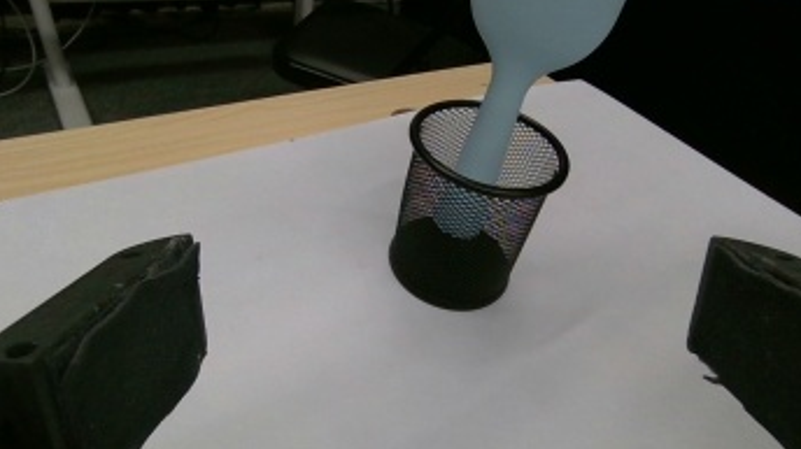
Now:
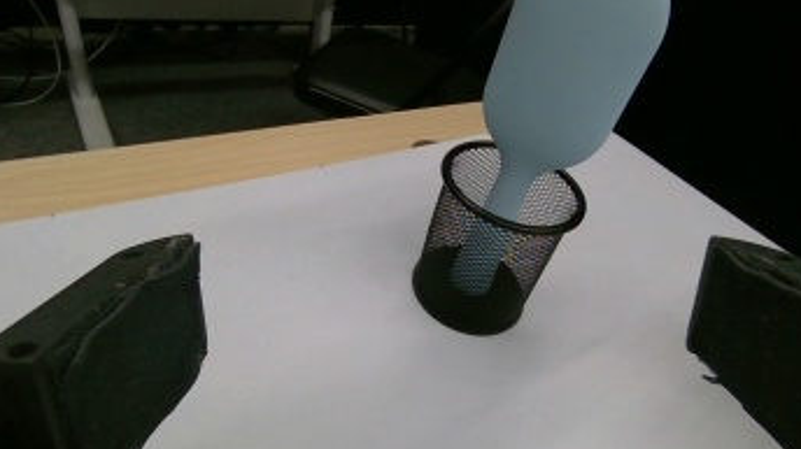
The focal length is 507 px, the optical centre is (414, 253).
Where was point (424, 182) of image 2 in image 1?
[400, 151]
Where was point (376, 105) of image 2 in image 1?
[358, 78]
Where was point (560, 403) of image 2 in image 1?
[550, 379]
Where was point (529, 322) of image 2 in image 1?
[515, 293]
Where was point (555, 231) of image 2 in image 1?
[537, 193]
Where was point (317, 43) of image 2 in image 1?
[299, 17]
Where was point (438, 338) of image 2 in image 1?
[419, 316]
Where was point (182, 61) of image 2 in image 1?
[163, 44]
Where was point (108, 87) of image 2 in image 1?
[86, 74]
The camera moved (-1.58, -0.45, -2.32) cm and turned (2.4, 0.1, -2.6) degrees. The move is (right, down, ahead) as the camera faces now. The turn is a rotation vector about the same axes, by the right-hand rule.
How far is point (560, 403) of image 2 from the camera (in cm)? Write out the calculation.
Same point in image 1: (550, 379)
Lens distortion: small
Without the rotation = (550, 379) rotated by (-2.4, -0.1, 2.6) degrees = (544, 408)
Parallax in x = 544 - 560 = -16 px
Pixels from centre = 544 - 414 = 130 px
Depth = (focal length * move right - pixels from centre * move ahead) / parallax = (507 * (-1.58) - 130 * (-2.32)) / (-16) = (-801.06 - (-301.6)) / (-16) = -499.46 / (-16) = 31.2 cm
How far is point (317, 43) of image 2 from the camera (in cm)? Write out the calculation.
Same point in image 1: (299, 17)
Lens distortion: small
Without the rotation = (299, 17) rotated by (-2.4, -0.1, 2.6) degrees = (310, 37)
Parallax in x = 310 - 317 = -7 px, too small to triangulate
Depth by eye ≈ 176.4 cm
